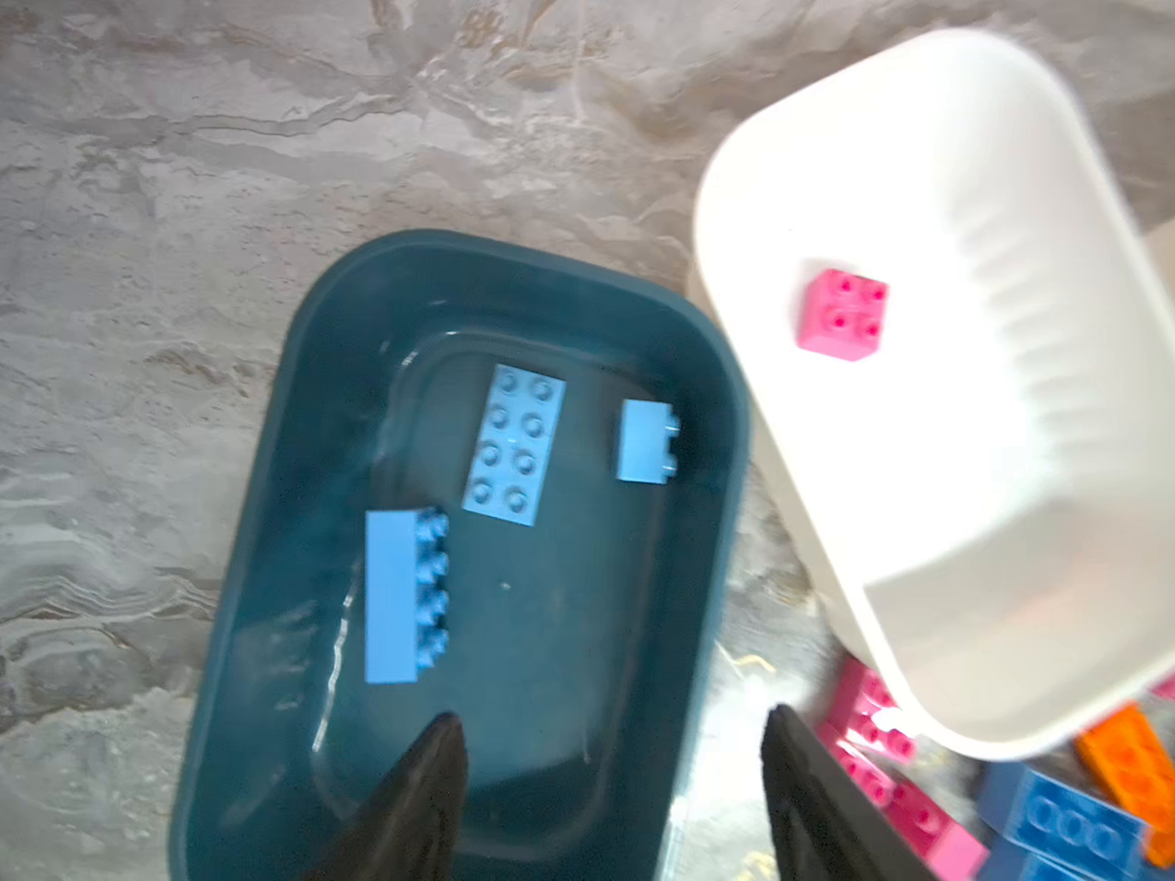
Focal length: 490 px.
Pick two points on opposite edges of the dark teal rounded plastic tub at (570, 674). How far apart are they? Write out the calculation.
Actual size ≈ 16.2 cm
Edge pixels: (236, 539), (712, 640)
Apparent size = √((712 − 236)² + (640 − 539)²) = 487 px
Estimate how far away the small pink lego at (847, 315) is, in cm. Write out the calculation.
Actual size ≈ 3.6 cm
Edge pixels: (804, 305), (883, 325)
Apparent size = √((883 − 804)² + (325 − 305)²) = 81 px
Distance from the camera = focal length × actual size ÷ apparent size = 490 × 3.6 ÷ 81 = 21.8 cm
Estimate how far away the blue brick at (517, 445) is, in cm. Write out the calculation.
Actual size ≈ 3.3 cm
Edge pixels: (478, 436), (549, 453)
Apparent size = √((549 − 478)² + (453 − 436)²) = 73 px
Distance from the camera = focal length × actual size ÷ apparent size = 490 × 3.3 ÷ 73 = 22.2 cm
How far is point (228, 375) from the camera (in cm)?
22.7
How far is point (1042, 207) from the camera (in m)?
0.211
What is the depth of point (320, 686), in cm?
21.7
